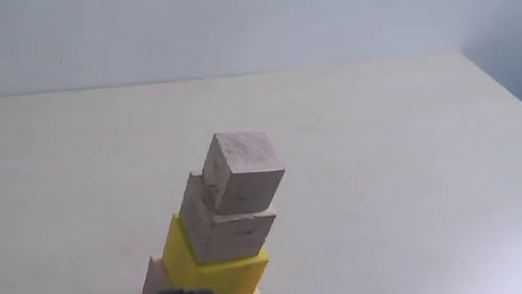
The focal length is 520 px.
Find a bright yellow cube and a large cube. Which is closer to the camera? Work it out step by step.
Bright yellow cube: pixel (233, 281), depth ≈ 40.8 cm
Large cube: pixel (242, 167), depth ≈ 33.5 cm
Comparison: 33.5 < 40.8
Answer: large cube
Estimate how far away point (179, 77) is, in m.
0.784
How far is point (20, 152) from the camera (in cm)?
62.6
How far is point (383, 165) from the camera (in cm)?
74.4
